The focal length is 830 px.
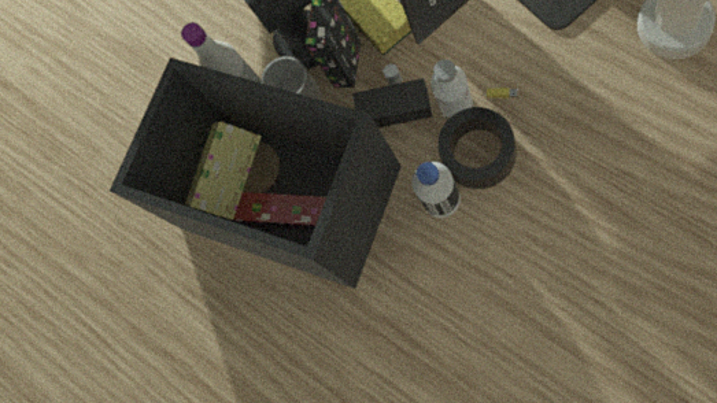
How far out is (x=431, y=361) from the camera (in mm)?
1177

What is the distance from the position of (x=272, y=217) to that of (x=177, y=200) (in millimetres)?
143

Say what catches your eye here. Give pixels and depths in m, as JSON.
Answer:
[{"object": "block", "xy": [395, 103], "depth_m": 1.253}, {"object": "box", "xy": [222, 170], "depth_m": 1.207}]

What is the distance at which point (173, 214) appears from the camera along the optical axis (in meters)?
1.111

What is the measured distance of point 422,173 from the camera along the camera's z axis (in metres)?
1.111

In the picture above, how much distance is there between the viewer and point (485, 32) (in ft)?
4.238

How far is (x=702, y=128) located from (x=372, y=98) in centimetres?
49.2

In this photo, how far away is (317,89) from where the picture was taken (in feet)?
4.290

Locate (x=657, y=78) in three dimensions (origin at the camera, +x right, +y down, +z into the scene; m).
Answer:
(0.448, -0.184, 1.206)

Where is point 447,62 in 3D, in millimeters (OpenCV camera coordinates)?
(124, -194, 1142)

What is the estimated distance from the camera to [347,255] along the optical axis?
3.766ft

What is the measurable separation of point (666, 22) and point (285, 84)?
594 millimetres

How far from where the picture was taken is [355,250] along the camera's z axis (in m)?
1.175

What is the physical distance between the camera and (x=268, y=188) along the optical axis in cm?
130.0
